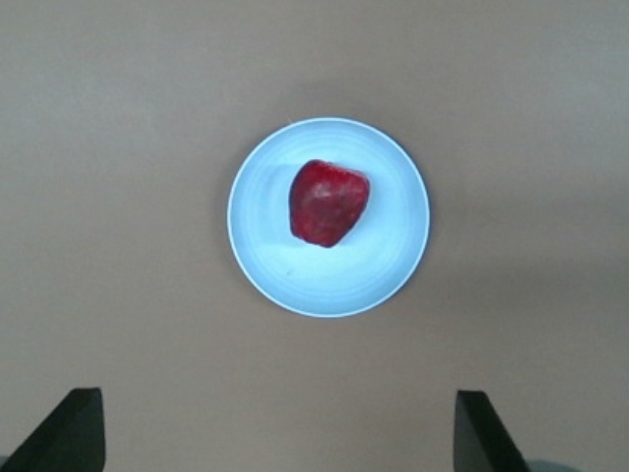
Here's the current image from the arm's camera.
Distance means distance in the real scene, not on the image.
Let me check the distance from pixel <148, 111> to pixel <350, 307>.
Around 28.6 cm
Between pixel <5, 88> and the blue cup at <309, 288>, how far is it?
This image doesn't seem to have a blue cup in it.
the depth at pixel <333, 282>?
Around 61.3 cm
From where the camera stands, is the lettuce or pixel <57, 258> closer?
I don't see the lettuce anywhere in the frame.
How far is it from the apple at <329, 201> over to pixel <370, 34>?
Around 18.1 cm
